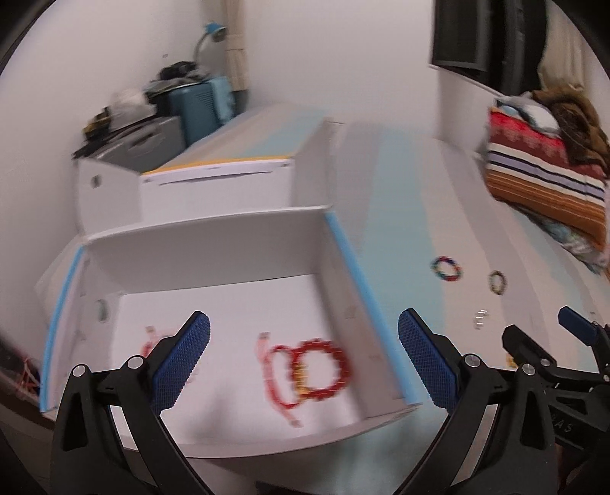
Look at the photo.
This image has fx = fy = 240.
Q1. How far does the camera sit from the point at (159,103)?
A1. approx. 74.5 centimeters

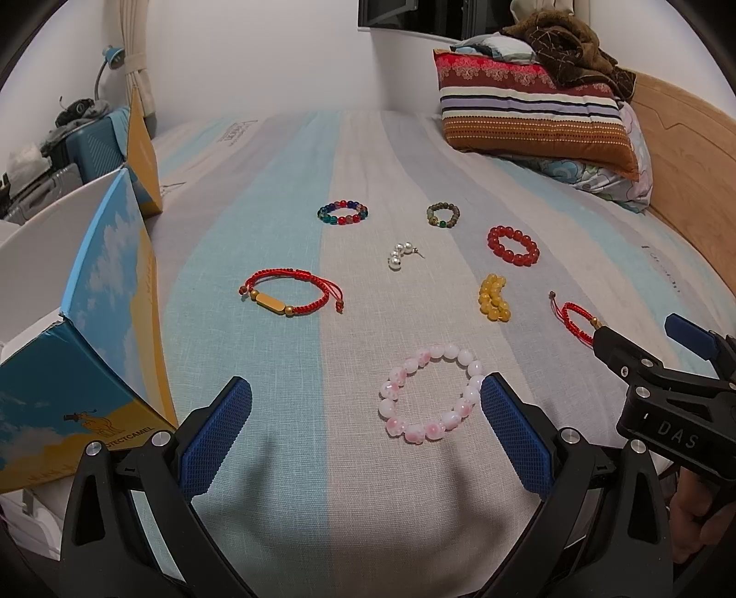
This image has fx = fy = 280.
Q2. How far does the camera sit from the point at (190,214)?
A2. approx. 35.6 centimeters

